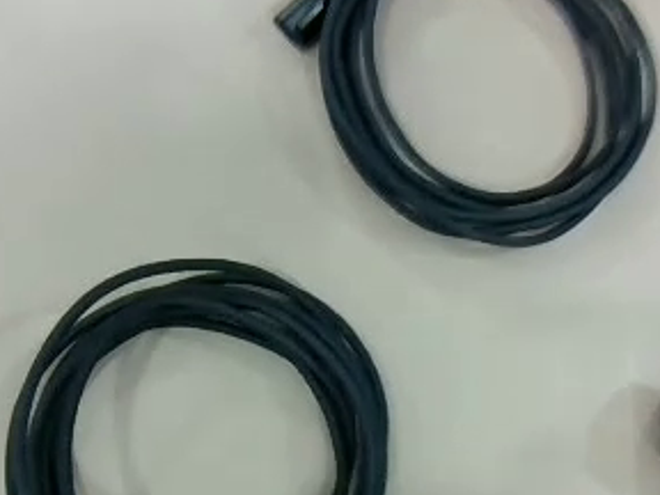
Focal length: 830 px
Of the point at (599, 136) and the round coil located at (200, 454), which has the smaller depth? The round coil located at (200, 454).
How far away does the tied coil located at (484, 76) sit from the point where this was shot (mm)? 348 mm.
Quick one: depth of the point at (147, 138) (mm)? 320 mm.
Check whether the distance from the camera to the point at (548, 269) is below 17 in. Yes.
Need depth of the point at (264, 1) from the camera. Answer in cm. 34.3 cm.
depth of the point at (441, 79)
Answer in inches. 13.6 in.
